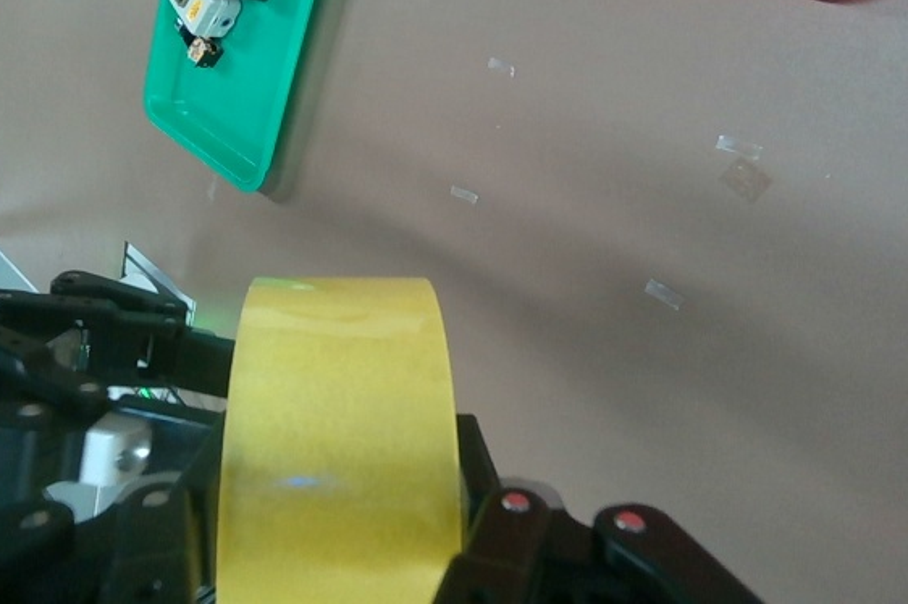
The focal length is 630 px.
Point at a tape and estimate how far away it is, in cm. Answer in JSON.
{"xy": [338, 490], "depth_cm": 12.1}
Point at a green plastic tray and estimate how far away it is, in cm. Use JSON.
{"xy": [223, 110], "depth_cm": 81.9}
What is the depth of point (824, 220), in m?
0.443
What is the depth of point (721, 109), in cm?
47.2
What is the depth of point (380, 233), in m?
0.695
